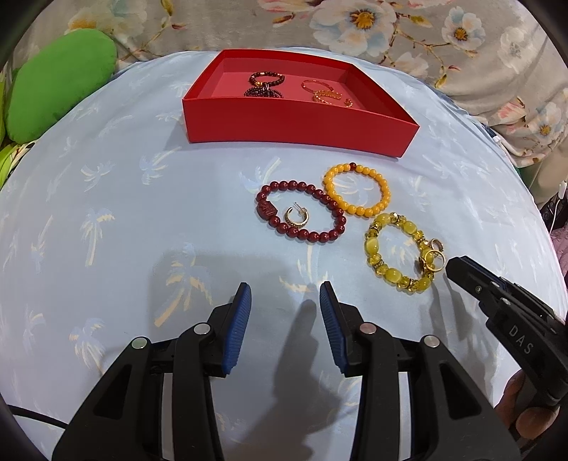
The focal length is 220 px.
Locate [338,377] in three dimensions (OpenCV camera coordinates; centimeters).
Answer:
(3.4, 9.1, 10.9)

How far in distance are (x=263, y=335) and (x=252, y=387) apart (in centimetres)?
3.4

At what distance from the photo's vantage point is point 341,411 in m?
0.097

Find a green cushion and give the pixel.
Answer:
(60,91)

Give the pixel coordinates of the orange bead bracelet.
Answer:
[356,189]

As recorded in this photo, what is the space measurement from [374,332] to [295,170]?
0.151m

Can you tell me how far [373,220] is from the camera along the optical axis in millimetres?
174

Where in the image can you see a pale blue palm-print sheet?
(107,198)

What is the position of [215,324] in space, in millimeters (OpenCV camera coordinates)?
(-29, 40, 83)

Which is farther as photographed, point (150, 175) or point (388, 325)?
point (150, 175)

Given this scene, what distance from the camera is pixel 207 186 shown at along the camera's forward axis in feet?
0.552

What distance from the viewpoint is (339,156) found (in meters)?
0.207

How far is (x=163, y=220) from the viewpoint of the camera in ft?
0.482

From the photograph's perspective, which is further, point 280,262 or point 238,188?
point 238,188

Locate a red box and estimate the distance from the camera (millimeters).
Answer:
(298, 122), 183 millimeters

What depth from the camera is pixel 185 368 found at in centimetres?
5.5

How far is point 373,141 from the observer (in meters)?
0.205

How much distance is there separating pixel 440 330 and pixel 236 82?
406mm

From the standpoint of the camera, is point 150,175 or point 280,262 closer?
point 280,262

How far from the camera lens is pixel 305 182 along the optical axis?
0.601 feet

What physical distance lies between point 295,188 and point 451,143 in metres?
0.372

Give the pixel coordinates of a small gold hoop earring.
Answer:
(296, 216)
